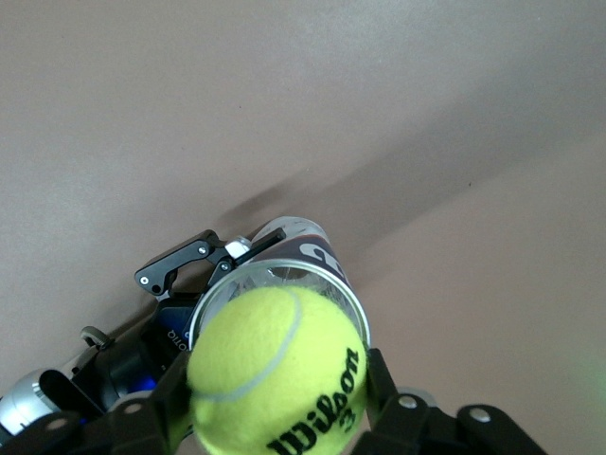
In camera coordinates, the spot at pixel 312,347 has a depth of 12 cm.
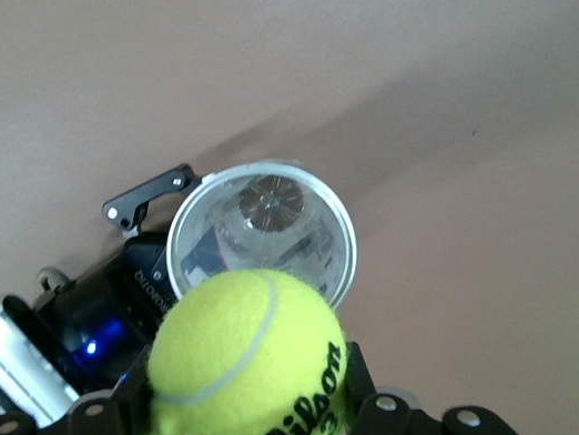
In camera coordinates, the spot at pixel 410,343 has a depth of 44 cm.
